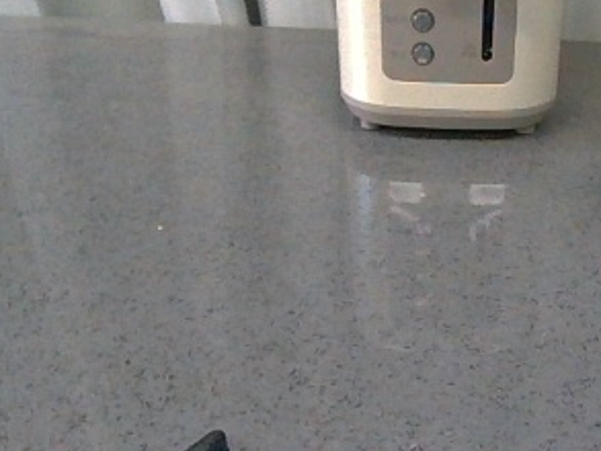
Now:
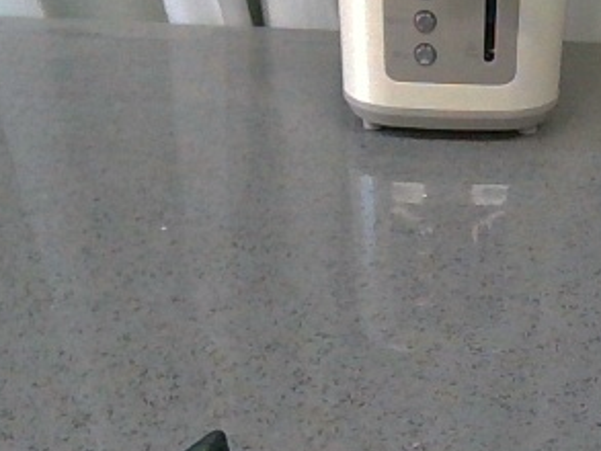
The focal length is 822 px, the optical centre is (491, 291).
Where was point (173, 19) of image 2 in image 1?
[169, 18]
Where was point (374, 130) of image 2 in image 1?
[372, 129]
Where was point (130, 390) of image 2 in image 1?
[126, 391]
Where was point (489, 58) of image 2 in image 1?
[486, 57]
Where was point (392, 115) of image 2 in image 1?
[390, 115]
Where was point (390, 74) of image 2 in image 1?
[388, 73]
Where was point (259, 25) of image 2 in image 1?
[256, 24]
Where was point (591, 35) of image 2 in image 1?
[589, 35]
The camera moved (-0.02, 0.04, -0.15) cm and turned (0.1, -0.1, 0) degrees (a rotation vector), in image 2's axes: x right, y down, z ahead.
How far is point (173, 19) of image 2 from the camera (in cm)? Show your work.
In image 1: (169, 18)
Lens distortion: small
With the camera's turn undone = (169, 18) rotated by (-0.1, 0.1, 0) degrees = (171, 20)
Disparity in x = 171 - 173 = -2 px, too small to triangulate
Depth ≈ 79.3 cm
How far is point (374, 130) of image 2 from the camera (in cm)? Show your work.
In image 1: (372, 129)
Lens distortion: small
With the camera's turn undone = (372, 129) rotated by (-0.1, 0.1, 0) degrees = (374, 131)
Disparity in y = 131 - 130 = 1 px, too small to triangulate
Depth ≈ 57.8 cm
